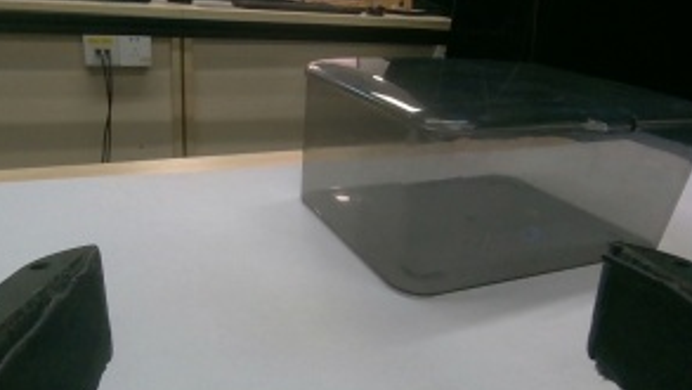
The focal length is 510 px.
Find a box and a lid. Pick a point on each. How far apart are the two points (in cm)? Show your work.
Box: at (487, 166), depth ≈ 25.9 cm
Lid: at (473, 98), depth ≈ 28.2 cm
Offset across the image ≈ 4.1 cm
Depth offset = 28.2 − 25.9 = 2.3 cm
Total distance = √(offset across the image² + depth offset²) = √(4.1² + 2.3²) = 4.7 cm
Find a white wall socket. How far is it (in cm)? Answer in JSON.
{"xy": [128, 48], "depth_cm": 134.3}
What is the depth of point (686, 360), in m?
0.070
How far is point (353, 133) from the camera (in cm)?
30.9
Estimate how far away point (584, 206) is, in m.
0.304
